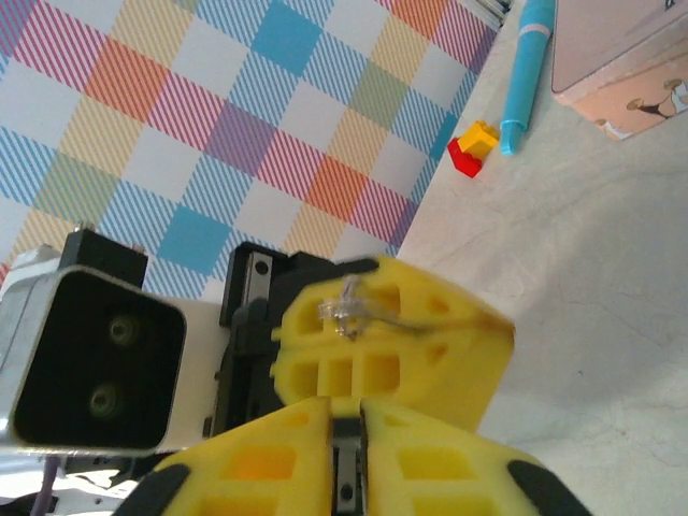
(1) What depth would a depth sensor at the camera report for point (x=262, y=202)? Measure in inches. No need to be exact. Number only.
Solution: 27
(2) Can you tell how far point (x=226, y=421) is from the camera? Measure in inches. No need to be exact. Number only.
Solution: 5
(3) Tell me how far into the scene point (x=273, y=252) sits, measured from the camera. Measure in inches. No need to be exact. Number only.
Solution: 7
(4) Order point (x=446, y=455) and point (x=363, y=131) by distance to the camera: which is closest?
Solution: point (x=446, y=455)
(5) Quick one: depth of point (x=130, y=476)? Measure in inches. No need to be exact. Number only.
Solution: 9
